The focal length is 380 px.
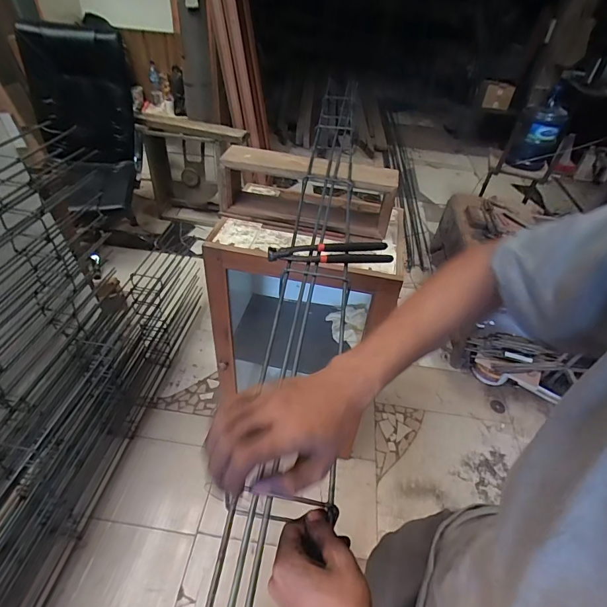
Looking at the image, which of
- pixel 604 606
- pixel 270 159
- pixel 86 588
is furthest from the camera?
pixel 86 588

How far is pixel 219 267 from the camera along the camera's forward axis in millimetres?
1004

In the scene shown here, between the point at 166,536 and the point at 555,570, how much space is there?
1324 mm

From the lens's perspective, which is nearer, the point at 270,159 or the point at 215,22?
the point at 270,159

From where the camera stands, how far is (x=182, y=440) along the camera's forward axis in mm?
1545

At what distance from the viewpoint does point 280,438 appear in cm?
27.5

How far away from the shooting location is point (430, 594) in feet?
1.464

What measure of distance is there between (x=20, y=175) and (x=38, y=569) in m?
1.147

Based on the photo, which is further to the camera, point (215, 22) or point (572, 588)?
point (215, 22)

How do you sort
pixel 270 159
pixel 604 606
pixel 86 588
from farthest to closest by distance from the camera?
pixel 86 588
pixel 270 159
pixel 604 606

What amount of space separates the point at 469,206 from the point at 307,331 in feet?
4.939

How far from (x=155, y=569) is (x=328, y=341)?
908 mm

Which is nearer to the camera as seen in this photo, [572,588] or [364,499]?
[572,588]

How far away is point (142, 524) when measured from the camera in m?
1.295

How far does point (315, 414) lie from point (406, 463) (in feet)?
4.570

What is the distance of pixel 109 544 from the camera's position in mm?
1249

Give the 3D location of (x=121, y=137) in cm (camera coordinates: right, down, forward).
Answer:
(-111.3, -101.2, 234.7)

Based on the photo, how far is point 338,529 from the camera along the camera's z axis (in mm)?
1321

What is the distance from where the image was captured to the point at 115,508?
1.326 m

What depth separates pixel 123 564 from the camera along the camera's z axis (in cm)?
121.0

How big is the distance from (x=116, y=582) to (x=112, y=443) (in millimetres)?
465

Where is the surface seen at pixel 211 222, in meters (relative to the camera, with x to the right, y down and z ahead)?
(-0.673, -0.595, 2.821)

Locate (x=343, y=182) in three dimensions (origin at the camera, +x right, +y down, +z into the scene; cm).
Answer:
(9.6, -28.9, 92.0)
